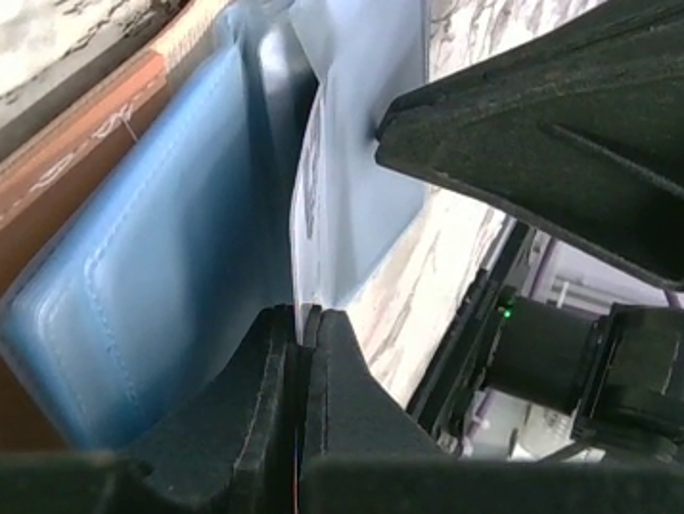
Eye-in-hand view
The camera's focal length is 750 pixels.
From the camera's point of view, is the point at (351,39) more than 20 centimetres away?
nope

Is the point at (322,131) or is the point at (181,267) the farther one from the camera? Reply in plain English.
From the camera's viewpoint, the farther of the point at (322,131) and the point at (181,267) is the point at (322,131).

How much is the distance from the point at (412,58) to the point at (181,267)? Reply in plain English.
The point at (181,267) lies at a distance from the point at (412,58) of about 9.3 centimetres.

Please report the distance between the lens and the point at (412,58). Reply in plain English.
Measured from the camera, the point at (412,58) is 17.9 centimetres away.

